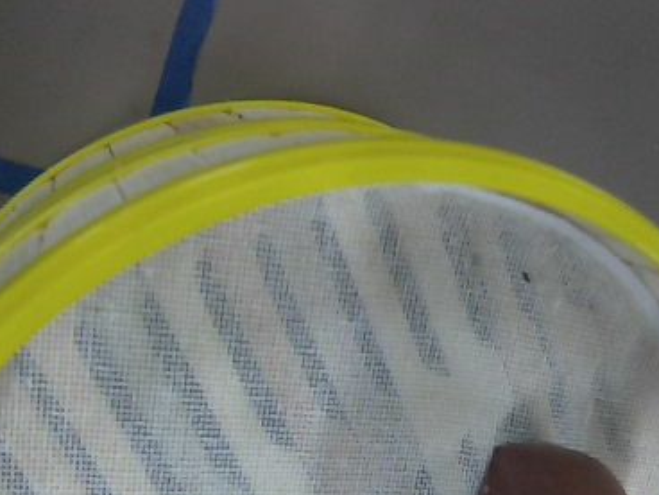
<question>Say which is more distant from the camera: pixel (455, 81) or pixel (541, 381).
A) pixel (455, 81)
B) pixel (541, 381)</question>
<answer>A) pixel (455, 81)</answer>
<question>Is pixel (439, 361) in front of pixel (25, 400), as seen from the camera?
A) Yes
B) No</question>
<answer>B) No</answer>
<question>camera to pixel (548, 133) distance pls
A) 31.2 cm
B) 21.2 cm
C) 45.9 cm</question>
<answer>A) 31.2 cm</answer>
